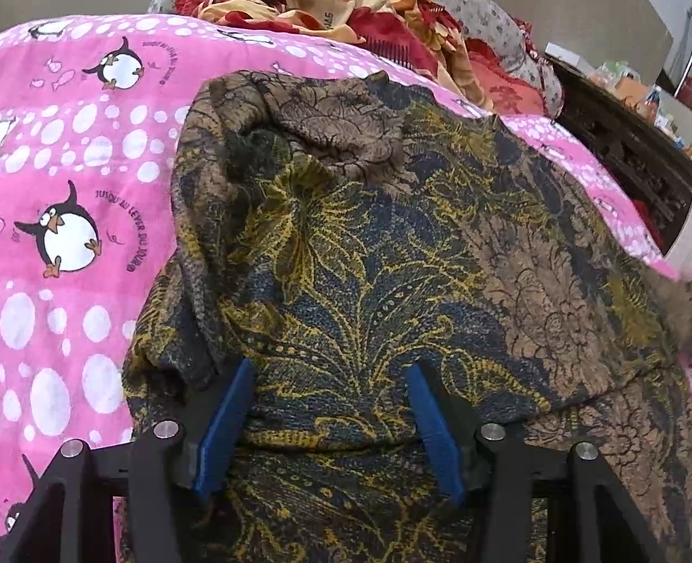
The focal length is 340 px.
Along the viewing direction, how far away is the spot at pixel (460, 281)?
The camera sees the spot at pixel (460, 281) at a depth of 165mm.
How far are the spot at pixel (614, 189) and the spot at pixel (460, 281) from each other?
The spot at pixel (460, 281) lies at a distance from the spot at pixel (614, 189) of about 495mm.
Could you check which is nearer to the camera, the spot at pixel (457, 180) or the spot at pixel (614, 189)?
Depth-wise, of the spot at pixel (457, 180) and the spot at pixel (614, 189), the nearer is the spot at pixel (457, 180).
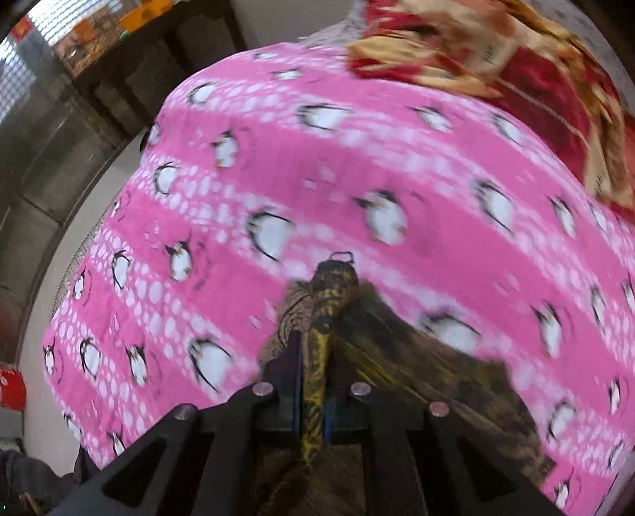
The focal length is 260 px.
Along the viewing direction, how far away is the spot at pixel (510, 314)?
The camera sees the spot at pixel (510, 314) at a depth of 160mm.
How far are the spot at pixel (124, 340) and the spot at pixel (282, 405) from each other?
The spot at pixel (282, 405) lies at a distance from the spot at pixel (124, 340) of about 286mm.
